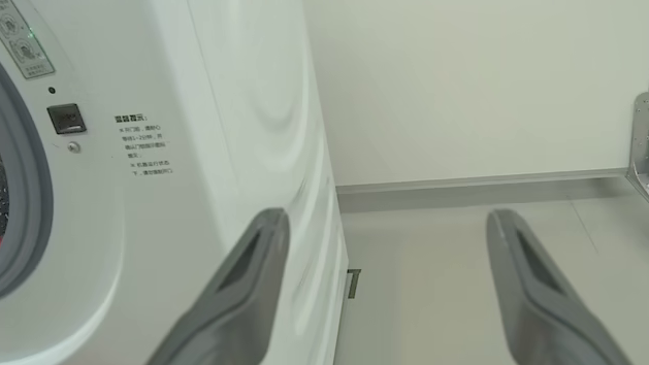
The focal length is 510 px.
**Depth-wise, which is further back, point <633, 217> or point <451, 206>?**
point <451, 206>

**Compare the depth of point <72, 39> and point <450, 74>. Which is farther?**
point <450, 74>

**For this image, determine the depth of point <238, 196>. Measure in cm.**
42.2 cm

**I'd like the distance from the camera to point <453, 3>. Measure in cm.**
87.5 cm

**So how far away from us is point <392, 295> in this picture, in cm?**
88.2 cm

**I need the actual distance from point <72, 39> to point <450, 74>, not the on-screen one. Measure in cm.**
71.3 cm

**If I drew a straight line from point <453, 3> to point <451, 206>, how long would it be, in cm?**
44.8 cm

